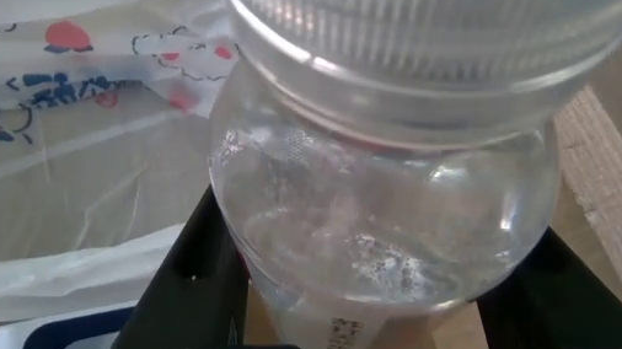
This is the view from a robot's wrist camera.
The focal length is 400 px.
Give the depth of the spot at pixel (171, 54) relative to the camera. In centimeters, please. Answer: 33.2
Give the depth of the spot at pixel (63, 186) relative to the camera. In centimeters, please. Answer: 28.2
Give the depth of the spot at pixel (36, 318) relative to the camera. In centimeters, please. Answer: 20.0
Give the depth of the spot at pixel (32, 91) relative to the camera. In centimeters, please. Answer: 29.9
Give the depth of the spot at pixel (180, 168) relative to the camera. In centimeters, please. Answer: 33.0
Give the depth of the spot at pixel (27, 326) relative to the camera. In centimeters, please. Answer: 19.2
